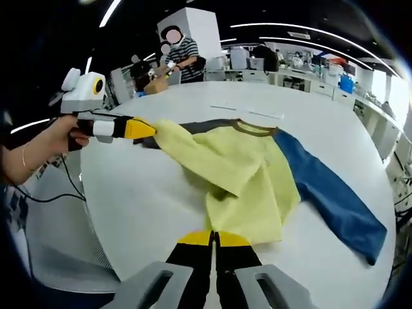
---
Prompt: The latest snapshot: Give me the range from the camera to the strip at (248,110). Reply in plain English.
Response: That's 45.3 centimetres.

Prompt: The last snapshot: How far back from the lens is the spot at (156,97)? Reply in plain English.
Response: About 92.2 centimetres from the camera.

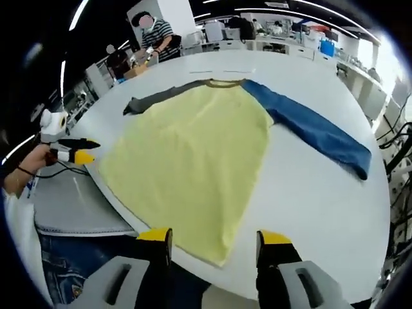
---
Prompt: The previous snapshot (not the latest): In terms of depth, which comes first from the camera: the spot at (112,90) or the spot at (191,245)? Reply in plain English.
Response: That would be the spot at (191,245).

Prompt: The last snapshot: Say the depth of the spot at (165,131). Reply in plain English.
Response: 28.2 centimetres from the camera.

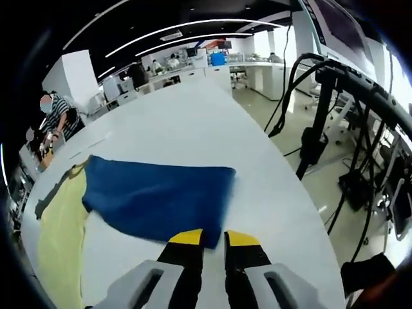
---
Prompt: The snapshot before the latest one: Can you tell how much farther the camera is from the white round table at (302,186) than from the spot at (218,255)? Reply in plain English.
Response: That's about 2.3 centimetres.

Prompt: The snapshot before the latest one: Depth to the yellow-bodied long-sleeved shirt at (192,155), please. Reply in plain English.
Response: Around 22.6 centimetres.

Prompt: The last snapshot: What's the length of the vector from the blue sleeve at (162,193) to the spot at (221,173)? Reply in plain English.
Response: Straight line: 8.3 centimetres.

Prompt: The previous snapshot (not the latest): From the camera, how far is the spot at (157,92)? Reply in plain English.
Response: The spot at (157,92) sits about 45.5 centimetres away.

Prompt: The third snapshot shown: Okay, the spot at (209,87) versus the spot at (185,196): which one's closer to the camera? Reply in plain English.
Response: Pretty sure it's the spot at (185,196).

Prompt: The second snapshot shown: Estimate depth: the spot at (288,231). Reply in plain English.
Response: 13.3 centimetres or so.

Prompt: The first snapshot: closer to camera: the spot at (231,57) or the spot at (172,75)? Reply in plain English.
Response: The spot at (172,75) is closest.

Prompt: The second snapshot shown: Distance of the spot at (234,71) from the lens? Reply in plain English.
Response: Looks like 42.7 centimetres.

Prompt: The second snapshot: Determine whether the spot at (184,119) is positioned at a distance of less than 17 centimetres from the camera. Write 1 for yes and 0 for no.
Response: 0

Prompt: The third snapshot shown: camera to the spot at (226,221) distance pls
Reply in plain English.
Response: Roughly 13.6 centimetres from the viewpoint.

